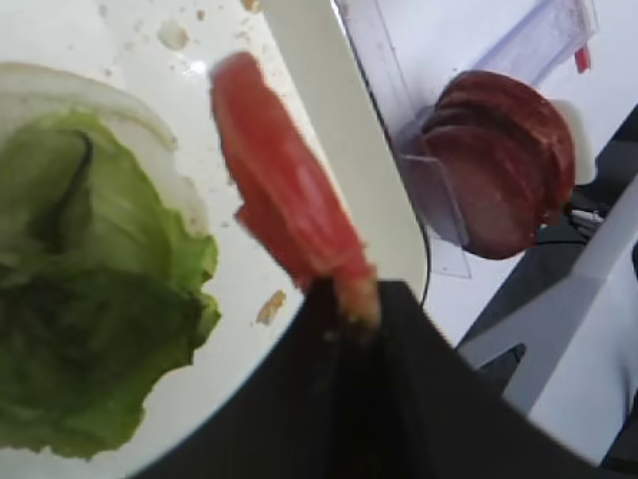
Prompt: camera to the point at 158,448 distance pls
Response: 0.219m.

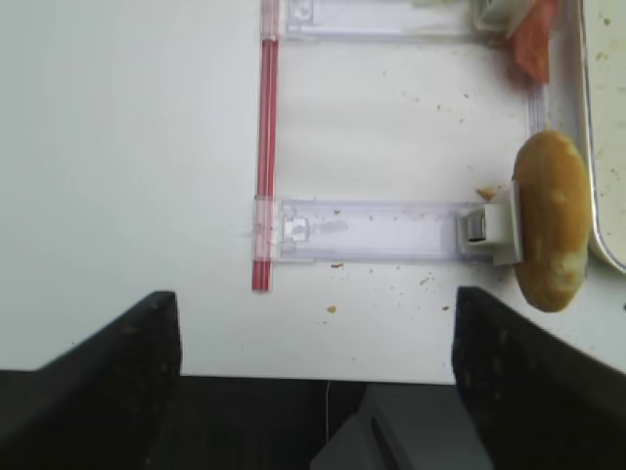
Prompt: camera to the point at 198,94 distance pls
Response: 0.301m.

